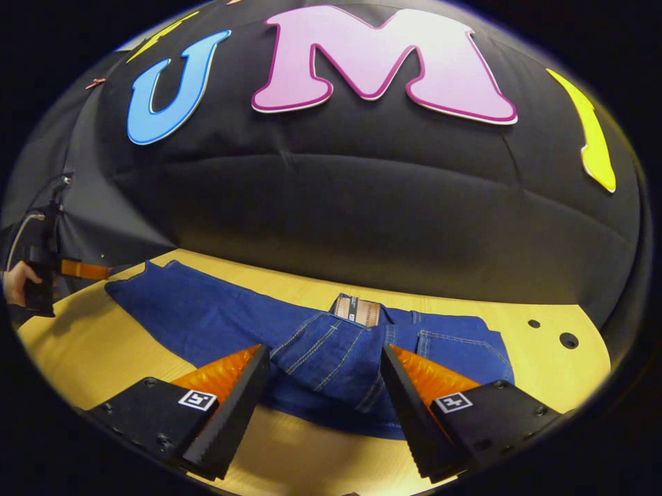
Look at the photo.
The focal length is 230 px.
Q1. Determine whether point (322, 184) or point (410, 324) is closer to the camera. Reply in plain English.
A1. Point (410, 324) is in front.

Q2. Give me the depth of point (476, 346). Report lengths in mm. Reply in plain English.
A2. It's roughly 194 mm from the lens.

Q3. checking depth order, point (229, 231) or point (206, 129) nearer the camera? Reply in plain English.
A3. That's point (206, 129).

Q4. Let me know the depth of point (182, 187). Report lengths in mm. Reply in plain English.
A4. 364 mm, roughly.

